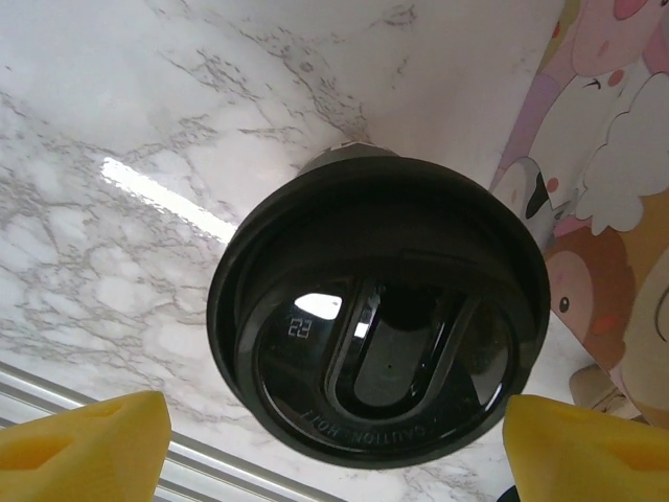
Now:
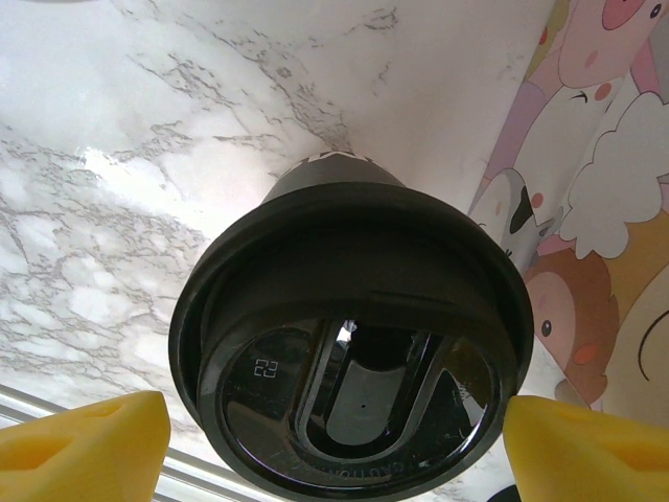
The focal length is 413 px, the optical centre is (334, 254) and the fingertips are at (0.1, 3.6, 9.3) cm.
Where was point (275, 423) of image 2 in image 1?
[306, 382]
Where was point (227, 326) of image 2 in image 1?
[266, 285]
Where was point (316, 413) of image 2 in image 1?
[344, 373]
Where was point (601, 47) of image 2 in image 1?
[613, 36]
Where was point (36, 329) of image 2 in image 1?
[64, 319]
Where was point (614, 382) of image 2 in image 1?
[631, 348]
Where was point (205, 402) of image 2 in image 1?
[242, 359]
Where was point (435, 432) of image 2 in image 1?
[456, 396]
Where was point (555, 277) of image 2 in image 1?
[572, 255]
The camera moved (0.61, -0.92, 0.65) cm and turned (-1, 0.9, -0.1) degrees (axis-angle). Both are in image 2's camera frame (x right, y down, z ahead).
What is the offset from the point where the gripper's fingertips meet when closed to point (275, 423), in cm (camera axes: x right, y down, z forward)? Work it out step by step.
Same point in image 1: (306, 382)
Lens distortion: small
With the camera's turn undone = (306, 382) rotated by (1, -0.9, 0.1) degrees = (299, 374)
Parallax in y = 374 − 423 = -49 px
Pixels from centre = 374 − 254 = 120 px
Depth = (focal length × move down − pixels from centre × move ahead) ÷ parallax = (413 × (-0.92) − 120 × 0.65) ÷ (-49) = (-379.96 − 78) ÷ (-49) = -457.96 ÷ (-49) = 9.3 cm
Right of the camera = (x − centre x) × depth ÷ focal length = (275 − 334) × 9.3 ÷ 413 = -1.3 cm
Down from the camera = (y − centre y) × depth ÷ focal length = (423 − 254) × 9.3 ÷ 413 = 3.8 cm
From the fingertips = (right, down, depth) − fingertips = (-1.3, 3.8, 9.3) − (0.1, 3.6, 9.3) = (-1.4, 0.2, 0.0) cm
Would closing now pinch that exact spot? yes
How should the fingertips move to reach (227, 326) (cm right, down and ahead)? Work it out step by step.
Same point in image 1: (266, 285)
Lens distortion: small
With the camera's turn undone = (266, 285) rotated by (1, -0.9, 0.1) degrees = (259, 278)
Parallax in y = 278 − 326 = -48 px
Pixels from centre = 278 − 254 = 24 px
Depth = (focal length × move down − pixels from centre × move ahead) ÷ parallax = (413 × (-0.92) − 24 × 0.65) ÷ (-48) = (-379.96 − 15.6) ÷ (-48) = -395.56 ÷ (-48) = 8.2 cm
Right of the camera = (x − centre x) × depth ÷ focal length = (227 − 334) × 8.2 ÷ 413 = -2.1 cm
Down from the camera = (y − centre y) × depth ÷ focal length = (326 − 254) × 8.2 ÷ 413 = 1.4 cm
From the fingertips = (right, down, depth) − fingertips = (-2.1, 1.4, 8.2) − (0.1, 3.6, 9.3) = (-2.2, -2.2, -1.1) cm
Would closing now pinch that exact spot? no
